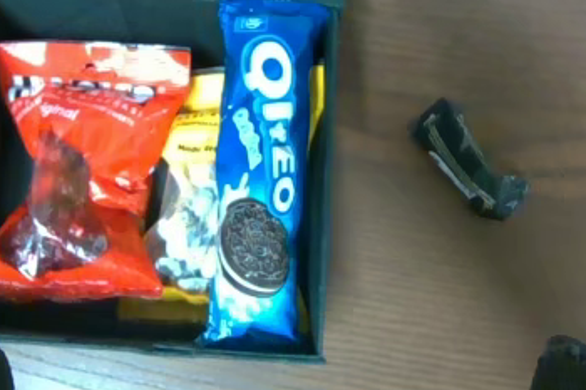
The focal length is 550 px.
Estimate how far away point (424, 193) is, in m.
0.351
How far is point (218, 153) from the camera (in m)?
0.277
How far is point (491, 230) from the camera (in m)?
0.349
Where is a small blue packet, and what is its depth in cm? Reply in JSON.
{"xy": [270, 27], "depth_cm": 27.0}
